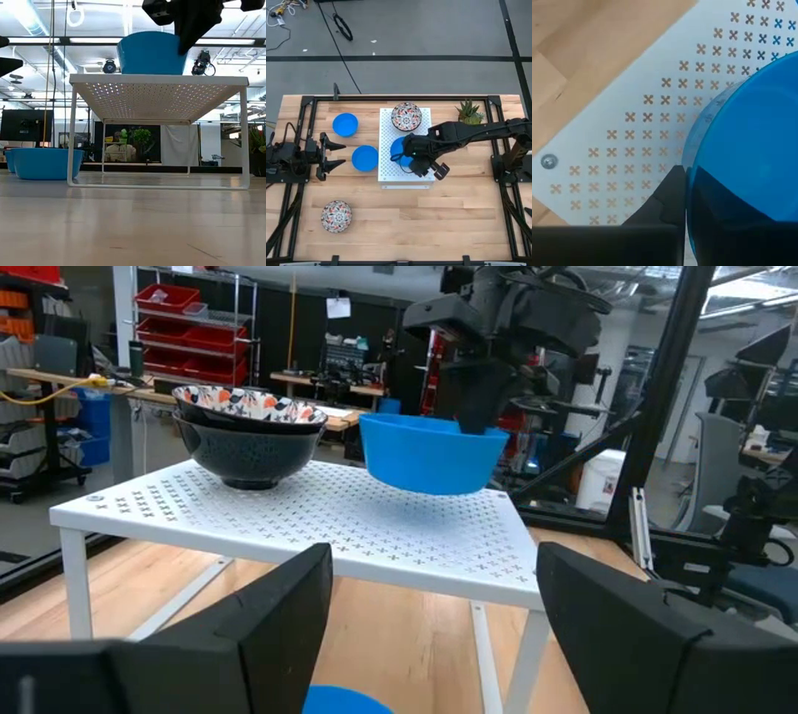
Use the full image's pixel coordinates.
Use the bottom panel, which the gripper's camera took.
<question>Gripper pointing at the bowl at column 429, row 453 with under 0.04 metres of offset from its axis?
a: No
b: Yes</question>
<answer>b</answer>
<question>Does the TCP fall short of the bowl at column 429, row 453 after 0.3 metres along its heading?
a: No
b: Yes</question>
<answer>a</answer>
